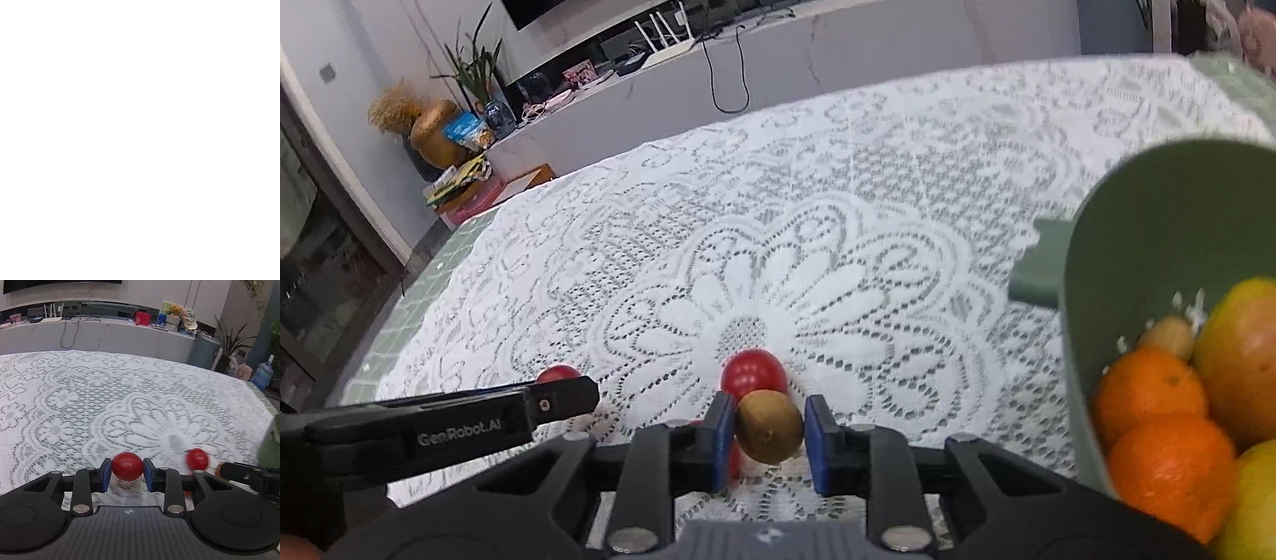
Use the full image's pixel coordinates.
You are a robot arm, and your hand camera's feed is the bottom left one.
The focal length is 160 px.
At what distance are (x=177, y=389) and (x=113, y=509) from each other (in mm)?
324

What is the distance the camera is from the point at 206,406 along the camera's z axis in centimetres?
33.0

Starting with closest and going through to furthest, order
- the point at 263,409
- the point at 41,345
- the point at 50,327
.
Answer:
the point at 263,409
the point at 50,327
the point at 41,345

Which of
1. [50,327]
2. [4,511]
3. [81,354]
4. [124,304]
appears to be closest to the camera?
[4,511]

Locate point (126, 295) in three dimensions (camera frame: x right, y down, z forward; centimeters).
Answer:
(-10.8, -121.1, 121.5)

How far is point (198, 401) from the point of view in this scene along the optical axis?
34.0 centimetres

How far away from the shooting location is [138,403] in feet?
0.930

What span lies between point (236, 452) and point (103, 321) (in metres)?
1.424

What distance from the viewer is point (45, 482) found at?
8.0 cm

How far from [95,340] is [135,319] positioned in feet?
1.457

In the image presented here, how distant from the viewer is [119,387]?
0.308 m

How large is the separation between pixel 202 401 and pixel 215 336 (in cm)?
181.4

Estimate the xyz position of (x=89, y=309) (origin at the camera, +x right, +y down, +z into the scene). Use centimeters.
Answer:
(-48.4, -112.3, 128.4)

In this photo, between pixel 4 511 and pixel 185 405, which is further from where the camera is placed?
pixel 185 405

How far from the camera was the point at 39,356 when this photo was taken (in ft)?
1.152

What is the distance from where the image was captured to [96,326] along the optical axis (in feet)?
3.890

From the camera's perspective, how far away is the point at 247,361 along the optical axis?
192.6cm

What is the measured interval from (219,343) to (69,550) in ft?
5.317

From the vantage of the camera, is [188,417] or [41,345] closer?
[188,417]

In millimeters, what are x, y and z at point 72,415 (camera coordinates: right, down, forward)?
(-102, -7, 229)

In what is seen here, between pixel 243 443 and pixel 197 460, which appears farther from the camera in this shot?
pixel 243 443

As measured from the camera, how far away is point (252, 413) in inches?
14.66
